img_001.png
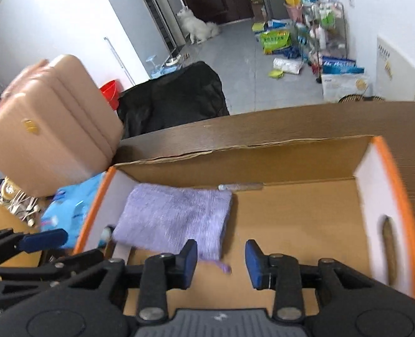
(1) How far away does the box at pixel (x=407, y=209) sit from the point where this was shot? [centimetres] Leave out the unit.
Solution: 13.3
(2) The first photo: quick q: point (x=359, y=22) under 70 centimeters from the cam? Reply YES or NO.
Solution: NO
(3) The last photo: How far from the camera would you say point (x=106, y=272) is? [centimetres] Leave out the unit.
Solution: 8.0
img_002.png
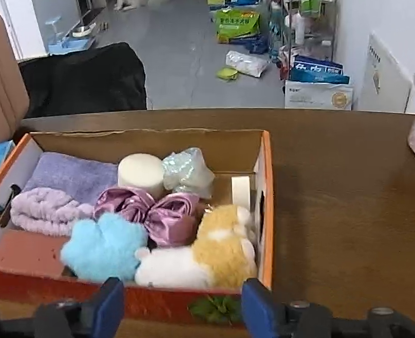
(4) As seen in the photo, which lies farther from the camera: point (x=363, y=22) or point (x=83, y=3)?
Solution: point (x=83, y=3)
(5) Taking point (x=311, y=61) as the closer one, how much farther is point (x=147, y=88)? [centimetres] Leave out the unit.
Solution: 46.2
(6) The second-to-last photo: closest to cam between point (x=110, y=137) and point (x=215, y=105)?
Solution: point (x=110, y=137)
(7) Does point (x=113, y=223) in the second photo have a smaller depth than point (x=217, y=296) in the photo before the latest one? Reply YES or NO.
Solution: NO
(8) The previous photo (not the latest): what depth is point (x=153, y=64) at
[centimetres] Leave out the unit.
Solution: 255.5
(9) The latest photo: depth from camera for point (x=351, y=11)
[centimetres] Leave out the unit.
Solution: 155.5
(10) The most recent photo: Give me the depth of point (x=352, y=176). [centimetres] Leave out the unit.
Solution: 48.8
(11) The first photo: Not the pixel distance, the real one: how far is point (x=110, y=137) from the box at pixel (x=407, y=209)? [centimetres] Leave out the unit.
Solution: 44.1
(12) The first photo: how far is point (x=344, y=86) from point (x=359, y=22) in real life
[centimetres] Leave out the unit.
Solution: 46.5
